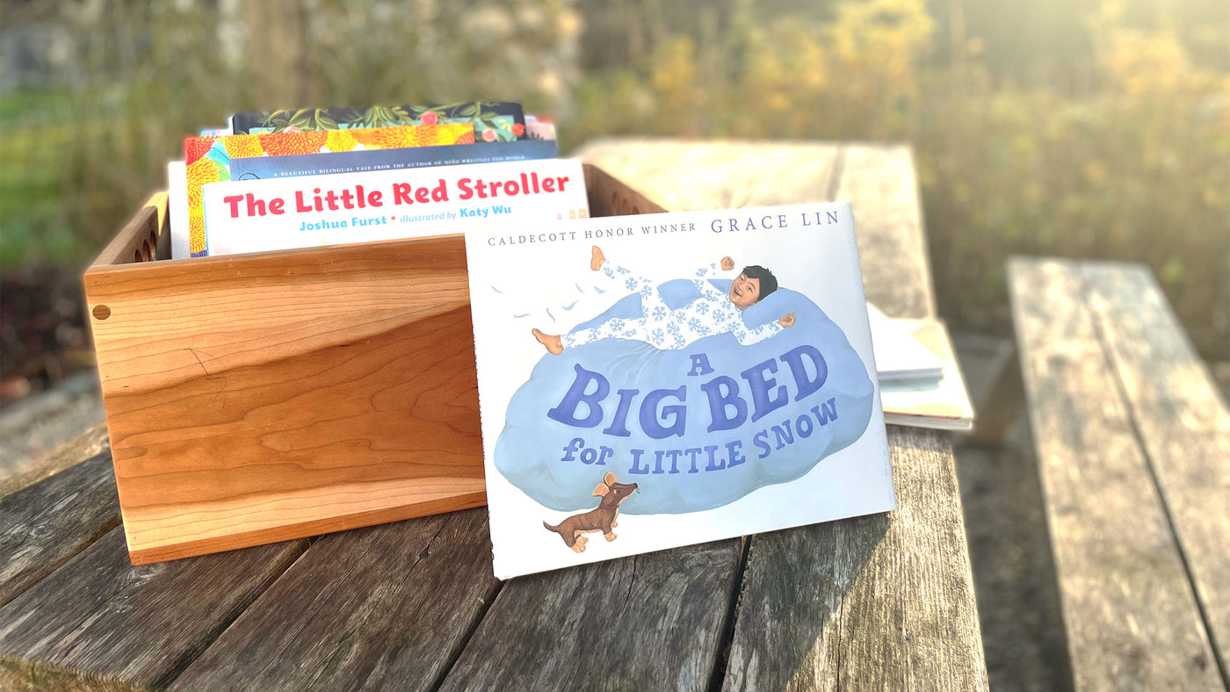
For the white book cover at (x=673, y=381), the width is 0.265 metres.
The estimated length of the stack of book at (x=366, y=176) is 0.305 metres.
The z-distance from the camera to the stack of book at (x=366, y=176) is 0.785 metres.
